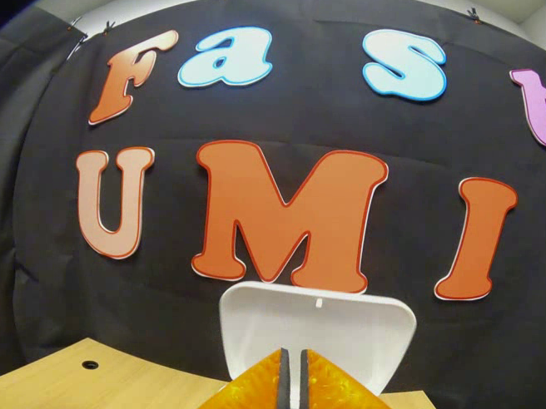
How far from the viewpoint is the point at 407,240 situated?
426mm

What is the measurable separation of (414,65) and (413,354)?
0.69 m

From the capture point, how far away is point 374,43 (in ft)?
1.42

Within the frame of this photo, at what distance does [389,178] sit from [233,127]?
0.31m

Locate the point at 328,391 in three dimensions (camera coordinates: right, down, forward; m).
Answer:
(0.022, 0.088, 0.083)

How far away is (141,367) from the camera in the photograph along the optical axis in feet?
1.81

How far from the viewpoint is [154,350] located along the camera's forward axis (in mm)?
560

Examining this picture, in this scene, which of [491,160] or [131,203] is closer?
[491,160]

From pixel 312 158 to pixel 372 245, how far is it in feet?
0.67

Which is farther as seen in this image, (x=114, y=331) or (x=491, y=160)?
(x=114, y=331)

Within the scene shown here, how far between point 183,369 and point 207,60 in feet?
2.85

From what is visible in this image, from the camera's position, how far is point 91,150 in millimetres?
589

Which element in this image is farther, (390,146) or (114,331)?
(114,331)

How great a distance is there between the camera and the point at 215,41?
51.6 centimetres

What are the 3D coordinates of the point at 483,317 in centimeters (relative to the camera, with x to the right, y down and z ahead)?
(45.1, 25.8, 38.6)

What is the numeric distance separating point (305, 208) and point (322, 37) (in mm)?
421

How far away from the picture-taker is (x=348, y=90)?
0.45 meters

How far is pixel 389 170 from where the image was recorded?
0.43m

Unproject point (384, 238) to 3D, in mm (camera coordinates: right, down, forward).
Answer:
(195, 66, 434)

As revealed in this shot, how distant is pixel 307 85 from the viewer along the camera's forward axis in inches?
18.36

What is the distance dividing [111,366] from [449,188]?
3.175 feet
